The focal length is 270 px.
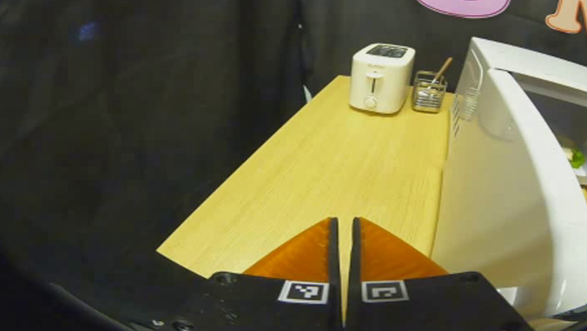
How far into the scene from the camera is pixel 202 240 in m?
0.344

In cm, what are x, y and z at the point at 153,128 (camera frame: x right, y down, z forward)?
(-26.9, -6.7, 44.9)

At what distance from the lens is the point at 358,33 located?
2.094 feet

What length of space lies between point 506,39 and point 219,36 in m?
0.702

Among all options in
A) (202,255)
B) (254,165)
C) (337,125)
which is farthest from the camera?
(337,125)

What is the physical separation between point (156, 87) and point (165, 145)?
0.130 m

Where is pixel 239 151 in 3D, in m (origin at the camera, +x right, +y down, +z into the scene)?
(-0.142, -0.038, 0.685)

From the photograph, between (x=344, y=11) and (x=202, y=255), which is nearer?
(x=202, y=255)

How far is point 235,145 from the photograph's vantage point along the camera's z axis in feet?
2.174

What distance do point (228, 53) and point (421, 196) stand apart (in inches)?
19.57

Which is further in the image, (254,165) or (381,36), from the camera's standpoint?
(381,36)

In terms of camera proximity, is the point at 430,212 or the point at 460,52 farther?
the point at 460,52

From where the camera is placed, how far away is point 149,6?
0.325m

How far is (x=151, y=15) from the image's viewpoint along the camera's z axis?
0.339m

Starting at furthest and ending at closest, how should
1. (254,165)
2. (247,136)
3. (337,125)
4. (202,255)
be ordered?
(247,136) → (337,125) → (254,165) → (202,255)

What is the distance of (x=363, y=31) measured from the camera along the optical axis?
0.627m

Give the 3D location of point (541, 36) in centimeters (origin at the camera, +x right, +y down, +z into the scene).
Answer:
(61.2, -34.5, 35.9)

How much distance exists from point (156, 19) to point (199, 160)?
13.74 inches

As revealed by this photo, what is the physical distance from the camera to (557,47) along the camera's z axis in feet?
1.144

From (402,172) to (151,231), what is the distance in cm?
53.9

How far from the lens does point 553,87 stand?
19.5cm

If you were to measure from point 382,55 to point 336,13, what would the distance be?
0.795ft

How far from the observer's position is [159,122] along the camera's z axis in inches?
17.93
